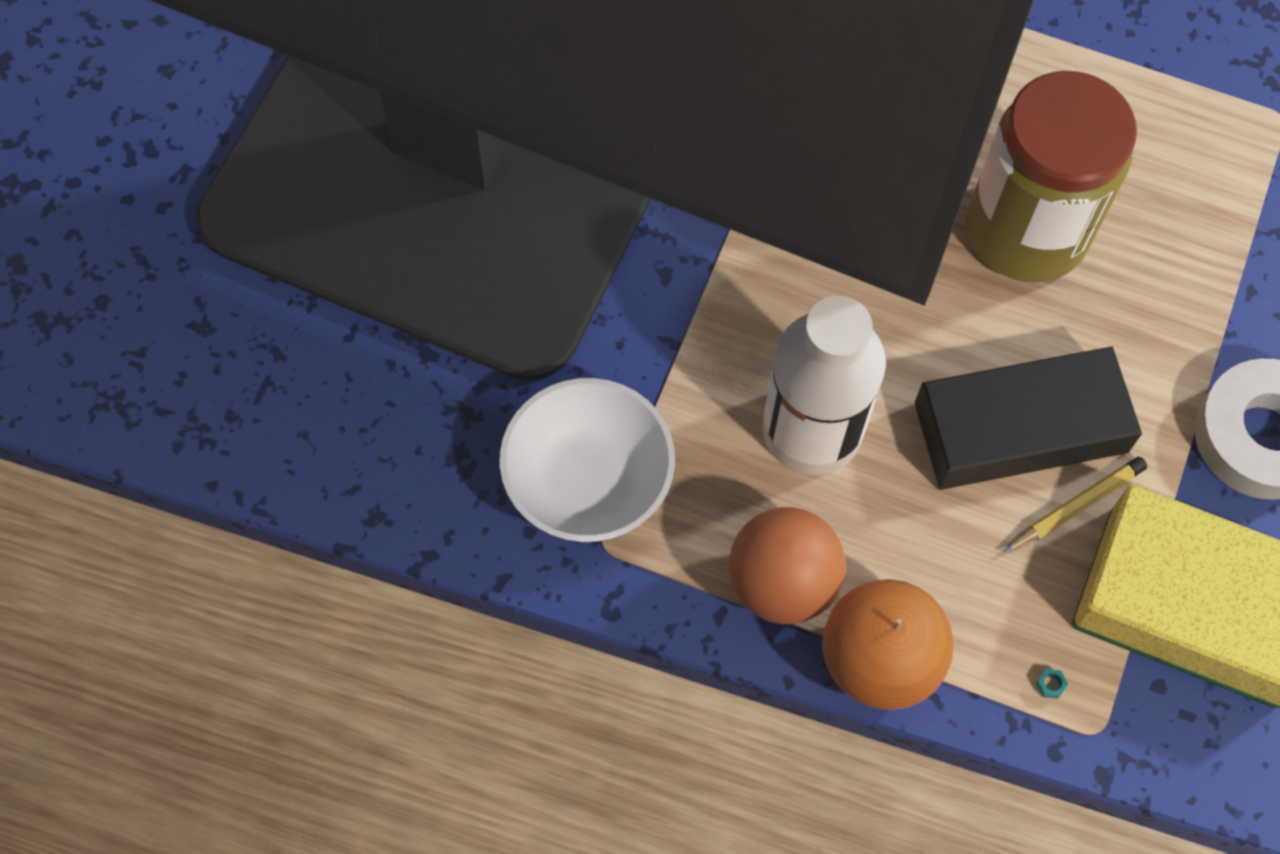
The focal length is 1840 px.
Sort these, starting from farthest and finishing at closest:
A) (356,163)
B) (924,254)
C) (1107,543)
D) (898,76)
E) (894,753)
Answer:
(894,753) > (356,163) > (1107,543) > (924,254) > (898,76)

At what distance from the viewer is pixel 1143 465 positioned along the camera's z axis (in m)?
0.939

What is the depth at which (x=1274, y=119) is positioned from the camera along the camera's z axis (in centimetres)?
102.7

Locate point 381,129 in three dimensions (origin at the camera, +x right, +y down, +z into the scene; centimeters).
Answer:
(-14.1, -16.2, 100.8)

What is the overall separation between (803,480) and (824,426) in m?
0.066

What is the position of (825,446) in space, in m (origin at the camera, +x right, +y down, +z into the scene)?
(0.091, 0.010, 0.906)

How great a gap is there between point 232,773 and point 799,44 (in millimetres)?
1222

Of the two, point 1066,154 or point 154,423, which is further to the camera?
point 154,423

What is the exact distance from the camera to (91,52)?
103.6 cm

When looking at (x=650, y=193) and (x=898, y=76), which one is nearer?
(x=898, y=76)

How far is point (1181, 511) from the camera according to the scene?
35.41 inches

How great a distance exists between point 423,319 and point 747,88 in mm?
259

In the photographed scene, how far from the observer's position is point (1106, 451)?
0.938 metres

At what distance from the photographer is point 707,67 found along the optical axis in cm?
77.7

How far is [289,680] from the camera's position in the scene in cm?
179.7

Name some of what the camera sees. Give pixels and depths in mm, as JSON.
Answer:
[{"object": "bottle", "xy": [823, 387], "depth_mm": 856}, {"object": "jar", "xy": [1051, 175], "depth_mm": 887}]

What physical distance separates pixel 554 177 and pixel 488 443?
155mm

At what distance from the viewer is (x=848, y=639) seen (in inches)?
33.85
